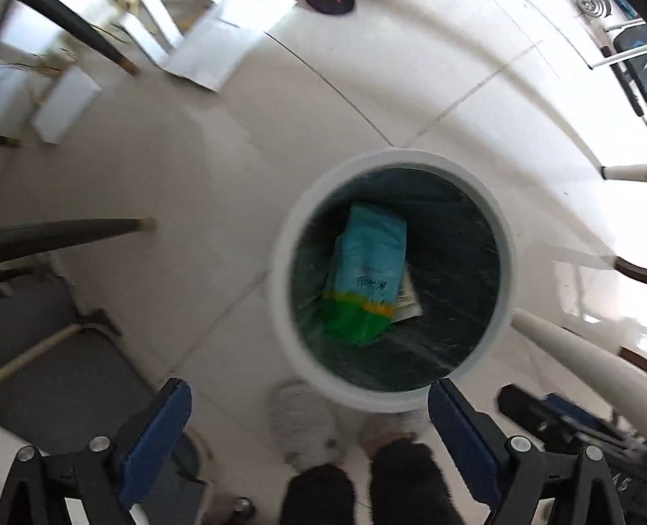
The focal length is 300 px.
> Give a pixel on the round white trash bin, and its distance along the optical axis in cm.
(279,274), 24.7 cm
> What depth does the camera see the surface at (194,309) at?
48.6 cm
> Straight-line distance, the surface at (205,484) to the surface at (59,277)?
47.9 cm
